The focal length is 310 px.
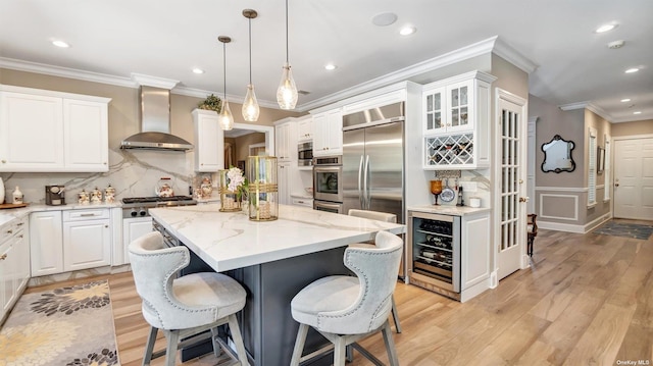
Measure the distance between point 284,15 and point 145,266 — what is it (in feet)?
7.52

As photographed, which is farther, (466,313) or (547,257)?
(547,257)

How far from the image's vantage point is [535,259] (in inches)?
174

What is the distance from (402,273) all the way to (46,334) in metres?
3.30

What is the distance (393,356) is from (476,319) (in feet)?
4.46

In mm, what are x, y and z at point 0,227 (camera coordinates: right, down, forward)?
(-2629, 362, 2486)

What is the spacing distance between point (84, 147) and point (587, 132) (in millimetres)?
8582

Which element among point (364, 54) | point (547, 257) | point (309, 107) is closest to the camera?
point (364, 54)

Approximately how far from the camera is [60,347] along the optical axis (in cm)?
226

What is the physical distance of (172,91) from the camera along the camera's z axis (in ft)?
15.5

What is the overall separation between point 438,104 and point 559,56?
1.64 metres

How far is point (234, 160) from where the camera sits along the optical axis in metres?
9.10

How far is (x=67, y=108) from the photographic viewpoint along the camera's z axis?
3758 millimetres

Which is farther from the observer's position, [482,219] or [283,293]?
[482,219]

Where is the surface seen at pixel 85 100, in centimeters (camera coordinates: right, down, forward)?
(-302, -103, 386)

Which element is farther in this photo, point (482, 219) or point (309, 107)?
point (309, 107)

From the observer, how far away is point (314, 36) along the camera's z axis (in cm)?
309

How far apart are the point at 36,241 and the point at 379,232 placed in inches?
156

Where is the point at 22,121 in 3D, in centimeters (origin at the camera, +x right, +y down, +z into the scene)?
(-347, -70, 353)

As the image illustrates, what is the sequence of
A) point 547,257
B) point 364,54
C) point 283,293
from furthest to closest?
point 547,257
point 364,54
point 283,293

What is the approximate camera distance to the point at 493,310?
112 inches

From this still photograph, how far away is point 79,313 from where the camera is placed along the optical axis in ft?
9.14

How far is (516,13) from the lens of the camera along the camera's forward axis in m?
2.66
